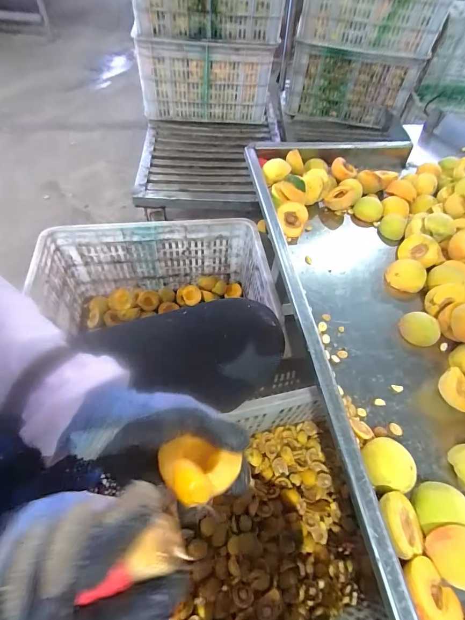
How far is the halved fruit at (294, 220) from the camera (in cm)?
59.1
